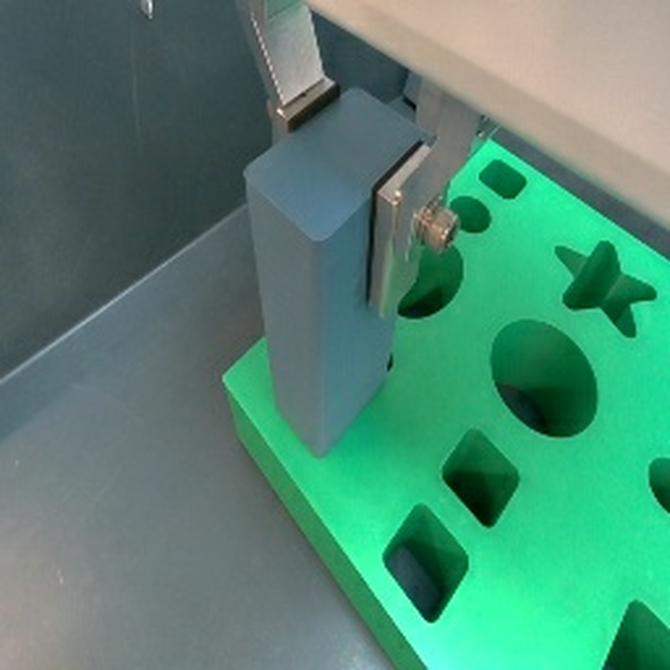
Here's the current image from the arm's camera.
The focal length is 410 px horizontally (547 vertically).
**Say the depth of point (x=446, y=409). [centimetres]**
Close to 19.7 cm.

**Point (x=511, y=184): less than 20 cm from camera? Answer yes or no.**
no

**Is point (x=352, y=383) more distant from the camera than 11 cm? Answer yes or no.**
yes

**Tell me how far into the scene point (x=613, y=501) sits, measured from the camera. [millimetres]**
Estimated at 178 mm.

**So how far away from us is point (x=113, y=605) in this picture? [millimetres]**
Roughly 201 mm from the viewpoint.

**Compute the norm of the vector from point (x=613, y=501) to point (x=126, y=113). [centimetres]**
Around 30.9 cm, point to point.

